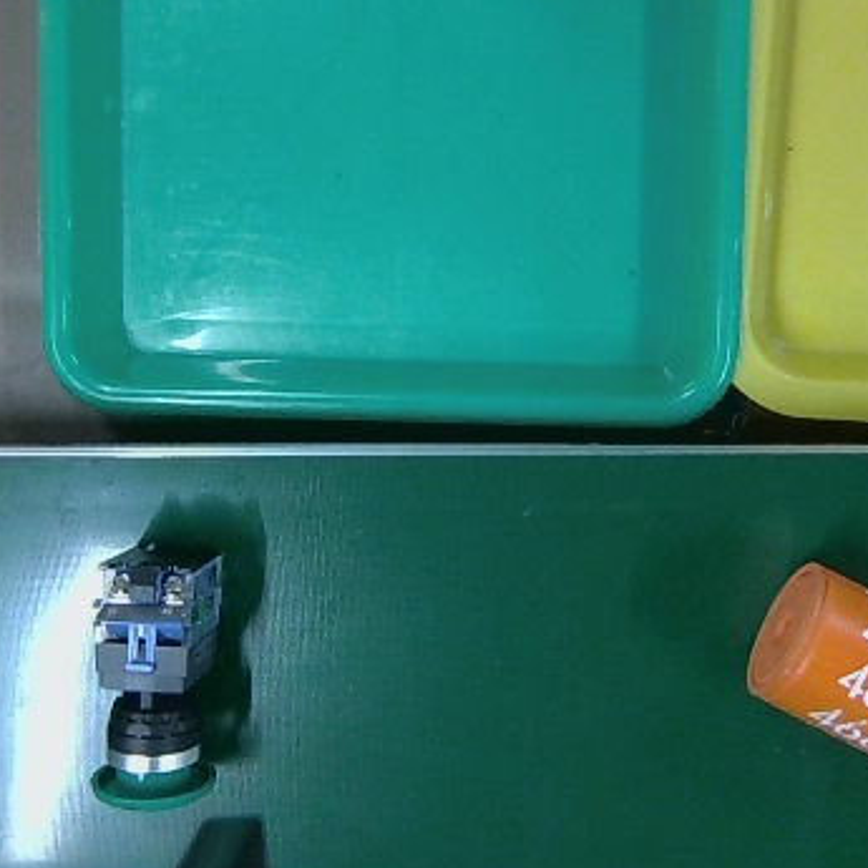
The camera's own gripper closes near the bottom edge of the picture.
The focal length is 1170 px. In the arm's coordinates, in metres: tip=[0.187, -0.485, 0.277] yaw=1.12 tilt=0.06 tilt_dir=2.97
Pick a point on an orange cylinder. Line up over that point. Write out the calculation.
Orange cylinder: pixel (851, 660)
Where the gripper would land: (578, 552)
Offset right in the image ≈ 0.079 m
Offset up in the image ≈ -0.028 m
Image right, in the arm's axes = (cos(yaw), sin(yaw)) = (cos(1.12), sin(1.12)) = (0.436, 0.900)
Image up, in the arm's axes = (-sin(yaw), cos(yaw)) = (-0.900, 0.436)
Move = offset right * image right + offset up * image up = 0.079 * (0.436, 0.900) + (-0.028) * (-0.900, 0.436) = (0.060, 0.059) m
Target = tip + move = (0.187, -0.485) + (0.060, 0.059) = (0.247, -0.426) m
Length of the move = sqrt(0.060^2 + 0.059^2) = 0.084 m
Lined up before moving (within 0.02 m)? 0.084 >= 0.02, so no
